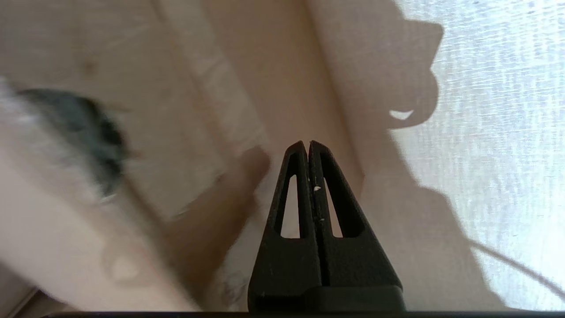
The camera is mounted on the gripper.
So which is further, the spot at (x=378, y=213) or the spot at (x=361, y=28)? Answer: the spot at (x=378, y=213)
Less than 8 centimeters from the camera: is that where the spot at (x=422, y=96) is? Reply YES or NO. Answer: NO
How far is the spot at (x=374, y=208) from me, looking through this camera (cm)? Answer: 26.7 centimeters
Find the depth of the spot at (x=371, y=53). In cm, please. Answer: 16.7 centimeters
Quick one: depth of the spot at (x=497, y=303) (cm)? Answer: 30.6 centimeters
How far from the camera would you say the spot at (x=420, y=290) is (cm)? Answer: 34.7 centimeters
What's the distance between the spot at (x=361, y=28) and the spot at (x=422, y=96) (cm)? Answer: 5.6 centimeters
